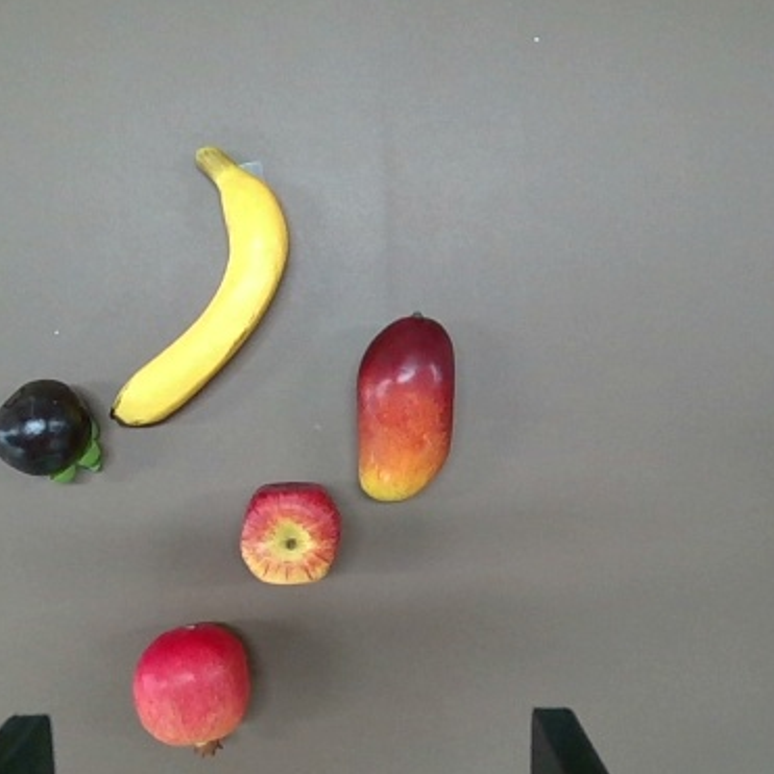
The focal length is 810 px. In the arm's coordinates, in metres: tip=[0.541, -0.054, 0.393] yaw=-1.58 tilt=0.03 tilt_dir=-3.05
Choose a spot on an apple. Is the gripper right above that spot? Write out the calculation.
Apple: at (293, 520)
Spot straight below the gripper: (332, 446)
Error right in the image ≈ -0.025 m
Error up in the image ≈ -0.037 m
Image right, in the arm's axes = (cos(yaw), sin(yaw)) = (cos(-1.58), sin(-1.58)) = (-0.009, -1.000)
Image up, in the arm's axes = (-sin(yaw), cos(yaw)) = (1.000, -0.009)
Move = error right × image right + error up × image up = -0.025 × (-0.009, -1.000) + (-0.037) × (1.000, -0.009) = (-0.037, 0.025) m
Goal = tip + move = (0.541, -0.054) + (-0.037, 0.025) = (0.504, -0.029) m
Distance to move = √((-0.037)² + 0.025²) = 0.045 m
Lined up (within 0.02 m)? 0.045 ≥ 0.02, so no
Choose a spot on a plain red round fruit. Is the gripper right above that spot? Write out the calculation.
Plain red round fruit: at (190, 676)
Spot straight below the gripper: (332, 446)
Error right in the image ≈ -0.093 m
Error up in the image ≈ -0.137 m
Image right, in the arm's axes = (cos(yaw), sin(yaw)) = (cos(-1.58), sin(-1.58)) = (-0.009, -1.000)
Image up, in the arm's axes = (-sin(yaw), cos(yaw)) = (1.000, -0.009)
Move = error right × image right + error up × image up = -0.093 × (-0.009, -1.000) + (-0.137) × (1.000, -0.009) = (-0.136, 0.094) m
Goal = tip + move = (0.541, -0.054) + (-0.136, 0.094) = (0.405, 0.040) m
Distance to move = √((-0.136)² + 0.094²) = 0.165 m
Lined up (within 0.02 m)? 0.165 ≥ 0.02, so no
